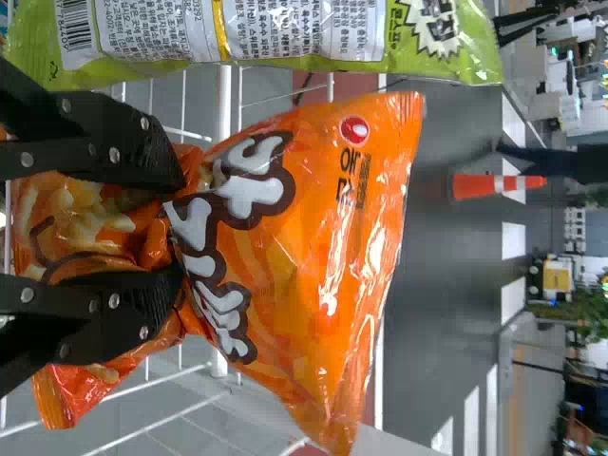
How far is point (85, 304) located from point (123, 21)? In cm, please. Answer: 12.5
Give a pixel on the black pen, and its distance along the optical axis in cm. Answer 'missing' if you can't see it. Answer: missing
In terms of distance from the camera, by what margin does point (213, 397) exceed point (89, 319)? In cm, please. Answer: 12.8
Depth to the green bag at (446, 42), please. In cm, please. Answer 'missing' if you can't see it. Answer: 17.6
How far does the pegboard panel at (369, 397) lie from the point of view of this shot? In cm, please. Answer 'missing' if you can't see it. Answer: missing
